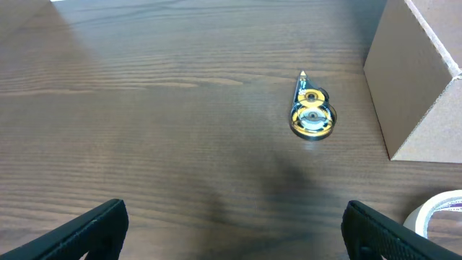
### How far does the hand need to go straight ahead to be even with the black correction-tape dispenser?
15.8cm

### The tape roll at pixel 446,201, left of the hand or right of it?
right

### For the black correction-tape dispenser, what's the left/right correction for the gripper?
right by 8.5cm

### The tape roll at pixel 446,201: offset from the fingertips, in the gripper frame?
right by 15.6cm, then down by 4.9cm, then forward by 5.8cm

